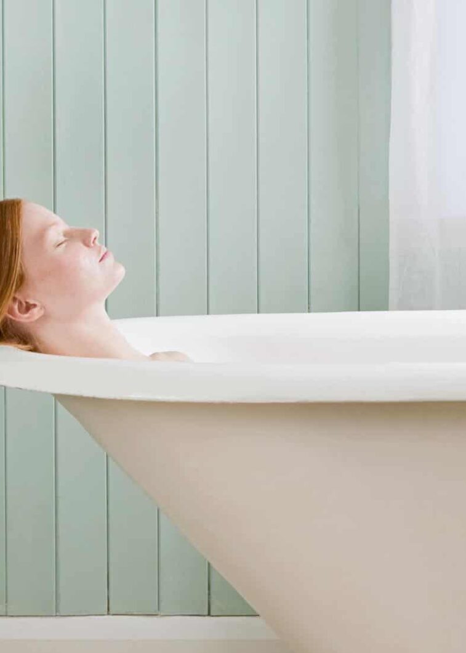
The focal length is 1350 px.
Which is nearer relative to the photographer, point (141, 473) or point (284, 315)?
point (141, 473)

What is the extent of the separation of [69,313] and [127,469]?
0.25 m

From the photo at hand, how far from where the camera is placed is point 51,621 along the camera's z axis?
2196 mm

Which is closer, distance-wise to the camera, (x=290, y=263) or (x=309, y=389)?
(x=309, y=389)

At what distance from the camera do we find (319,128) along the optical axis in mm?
2156

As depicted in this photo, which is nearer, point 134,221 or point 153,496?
point 153,496

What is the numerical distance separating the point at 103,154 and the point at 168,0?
27cm

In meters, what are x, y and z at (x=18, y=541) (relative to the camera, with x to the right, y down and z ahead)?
(-0.34, 0.34, 2.20)

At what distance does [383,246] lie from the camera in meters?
2.17

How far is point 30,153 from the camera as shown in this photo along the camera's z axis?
2149 mm

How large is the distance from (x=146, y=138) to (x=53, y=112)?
0.15m

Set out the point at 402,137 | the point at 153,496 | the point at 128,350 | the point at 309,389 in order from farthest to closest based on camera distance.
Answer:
the point at 402,137 → the point at 128,350 → the point at 153,496 → the point at 309,389

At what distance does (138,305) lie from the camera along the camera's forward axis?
217cm

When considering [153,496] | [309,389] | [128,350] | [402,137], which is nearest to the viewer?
[309,389]

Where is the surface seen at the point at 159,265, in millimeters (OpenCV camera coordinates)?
(-119, -98, 2169)

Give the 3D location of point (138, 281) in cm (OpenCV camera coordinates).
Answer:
(-15, -7, 217)

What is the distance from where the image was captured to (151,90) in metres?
2.14

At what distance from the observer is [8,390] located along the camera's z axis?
218cm

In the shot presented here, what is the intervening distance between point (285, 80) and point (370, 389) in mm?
1060

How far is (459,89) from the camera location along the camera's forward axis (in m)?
2.09

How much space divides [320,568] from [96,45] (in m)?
1.09

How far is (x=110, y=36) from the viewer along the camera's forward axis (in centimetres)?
213

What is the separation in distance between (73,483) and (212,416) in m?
0.98
